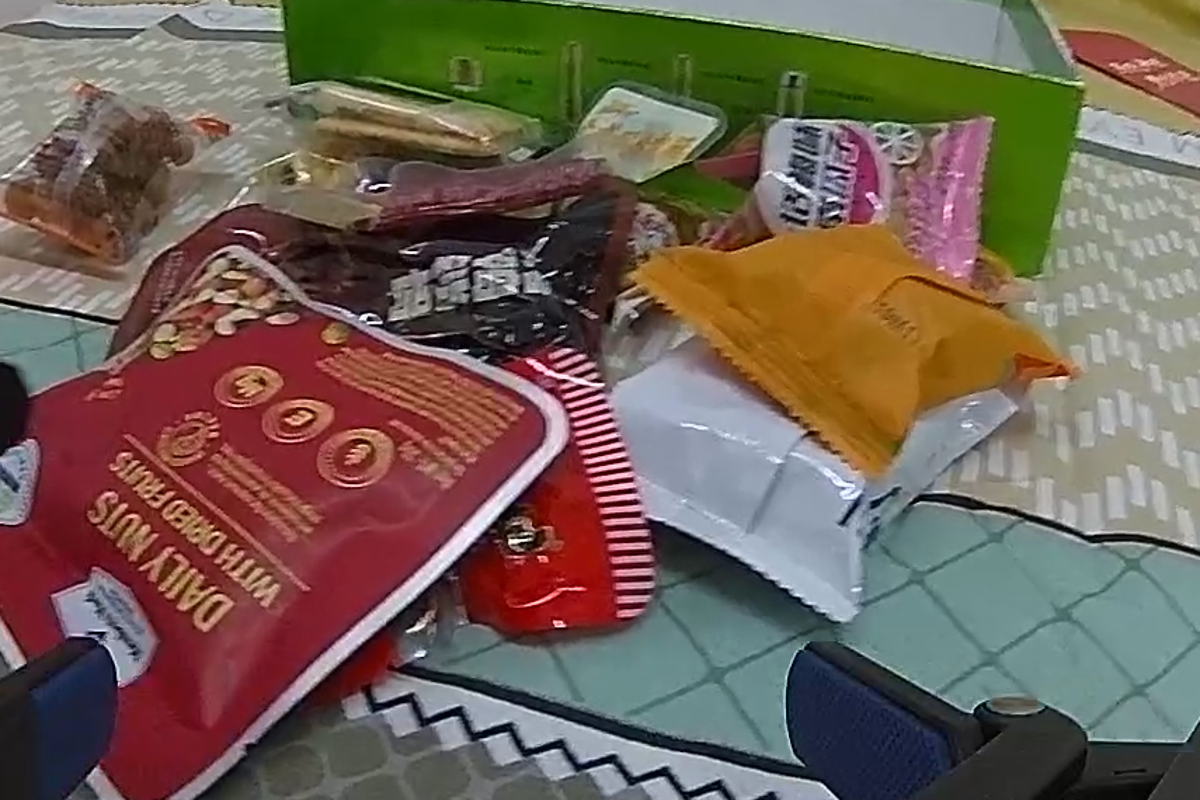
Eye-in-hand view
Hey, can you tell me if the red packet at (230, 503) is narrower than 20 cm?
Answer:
yes
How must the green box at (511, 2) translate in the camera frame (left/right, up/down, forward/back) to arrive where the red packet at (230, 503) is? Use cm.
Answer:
left 6.4 cm, down 15.1 cm, back 12.4 cm
